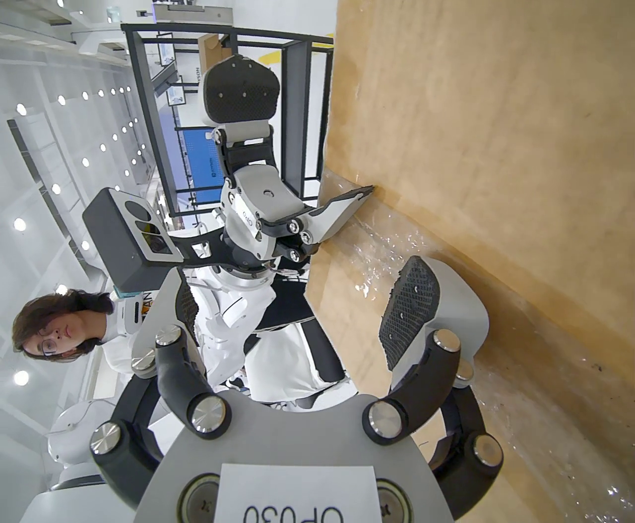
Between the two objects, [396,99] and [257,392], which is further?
[257,392]

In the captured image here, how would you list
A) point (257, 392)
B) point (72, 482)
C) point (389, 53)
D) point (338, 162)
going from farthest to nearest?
point (257, 392)
point (72, 482)
point (338, 162)
point (389, 53)

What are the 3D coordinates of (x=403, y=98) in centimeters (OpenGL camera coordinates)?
(4.2, 6.6, -9.5)

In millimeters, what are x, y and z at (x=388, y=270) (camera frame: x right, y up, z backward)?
(46, -8, -131)

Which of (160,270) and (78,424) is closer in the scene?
(160,270)

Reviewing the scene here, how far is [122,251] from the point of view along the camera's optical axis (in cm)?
13.8

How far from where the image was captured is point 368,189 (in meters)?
0.121

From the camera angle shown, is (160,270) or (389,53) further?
(160,270)

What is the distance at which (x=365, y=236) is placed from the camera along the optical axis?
140 mm

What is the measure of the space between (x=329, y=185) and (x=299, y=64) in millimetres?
1312

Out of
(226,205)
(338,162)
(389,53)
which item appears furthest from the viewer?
(226,205)

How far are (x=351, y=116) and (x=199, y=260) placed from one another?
163mm

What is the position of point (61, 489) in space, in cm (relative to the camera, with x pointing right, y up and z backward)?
(-36.0, -35.0, -30.2)

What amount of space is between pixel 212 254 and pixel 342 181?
0.138m

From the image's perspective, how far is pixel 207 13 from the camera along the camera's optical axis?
2781 millimetres

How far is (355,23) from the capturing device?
0.339ft

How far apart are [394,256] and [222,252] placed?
0.160 m

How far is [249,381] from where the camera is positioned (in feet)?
4.902

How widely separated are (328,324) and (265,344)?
4.819ft

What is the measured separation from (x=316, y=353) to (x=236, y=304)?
126.0 cm

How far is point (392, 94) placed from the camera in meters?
0.099

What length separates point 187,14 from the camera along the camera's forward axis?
2.744 m

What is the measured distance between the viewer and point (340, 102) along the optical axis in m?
0.128
